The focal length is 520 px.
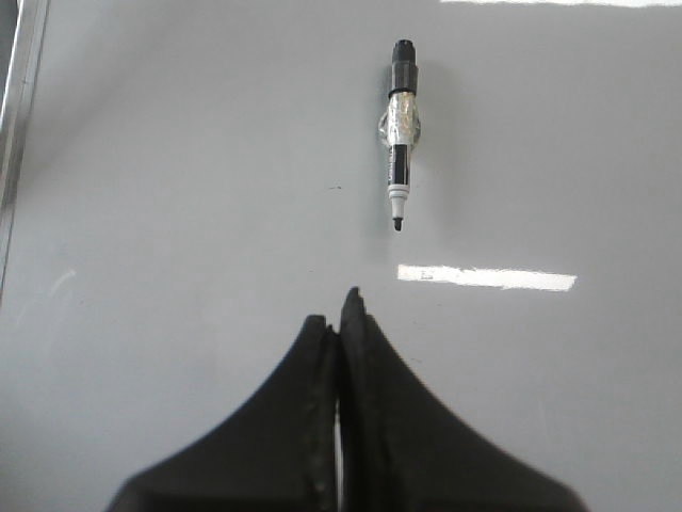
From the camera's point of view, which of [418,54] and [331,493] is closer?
[331,493]

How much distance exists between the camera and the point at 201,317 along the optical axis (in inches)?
14.46

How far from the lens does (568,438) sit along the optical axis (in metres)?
0.34

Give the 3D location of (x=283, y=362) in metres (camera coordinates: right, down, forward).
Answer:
(-0.011, 0.025, 0.100)

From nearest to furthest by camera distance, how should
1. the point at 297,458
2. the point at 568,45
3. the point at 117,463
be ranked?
1. the point at 297,458
2. the point at 117,463
3. the point at 568,45

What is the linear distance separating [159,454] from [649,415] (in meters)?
0.32

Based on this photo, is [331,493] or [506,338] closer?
[331,493]

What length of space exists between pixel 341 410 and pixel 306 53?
13.27 inches

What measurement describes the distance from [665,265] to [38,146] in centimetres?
45.7

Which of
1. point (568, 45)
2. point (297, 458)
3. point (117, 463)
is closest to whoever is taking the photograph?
point (297, 458)

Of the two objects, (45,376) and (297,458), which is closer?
(297,458)

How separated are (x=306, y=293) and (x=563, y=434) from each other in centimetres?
19.3

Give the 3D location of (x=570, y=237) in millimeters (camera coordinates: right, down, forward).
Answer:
(159, 4, 366)

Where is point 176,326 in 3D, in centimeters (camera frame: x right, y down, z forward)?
(-11.6, 6.6, 36.7)

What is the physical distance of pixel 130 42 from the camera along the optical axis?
1.334 ft

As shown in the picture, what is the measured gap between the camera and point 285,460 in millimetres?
62

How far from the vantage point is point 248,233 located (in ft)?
1.24

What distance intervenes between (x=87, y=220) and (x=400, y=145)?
232mm

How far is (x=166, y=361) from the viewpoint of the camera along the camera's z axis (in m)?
0.36

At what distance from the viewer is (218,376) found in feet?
1.18

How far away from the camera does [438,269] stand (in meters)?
0.37

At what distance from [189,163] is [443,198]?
0.19 metres

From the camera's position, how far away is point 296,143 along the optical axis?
38.7 centimetres
